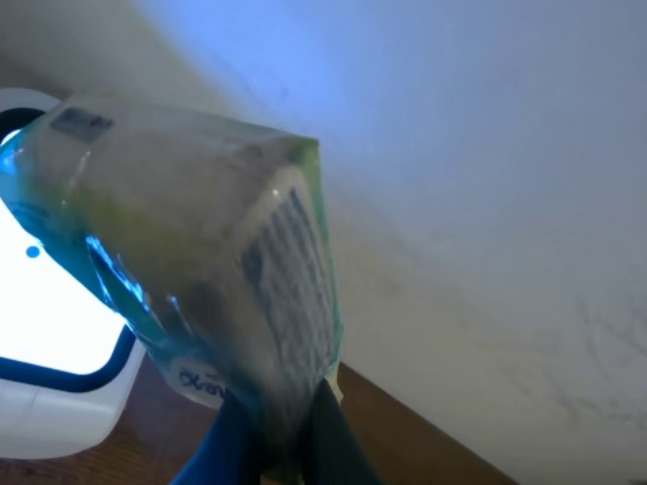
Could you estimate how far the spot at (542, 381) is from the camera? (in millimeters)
331 mm
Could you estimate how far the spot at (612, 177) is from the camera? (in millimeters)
182 mm
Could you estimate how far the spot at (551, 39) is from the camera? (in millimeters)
144 mm
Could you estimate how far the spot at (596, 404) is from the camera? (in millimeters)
345 mm
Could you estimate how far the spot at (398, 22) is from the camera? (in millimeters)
146 mm
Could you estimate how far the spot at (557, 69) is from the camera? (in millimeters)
152 mm
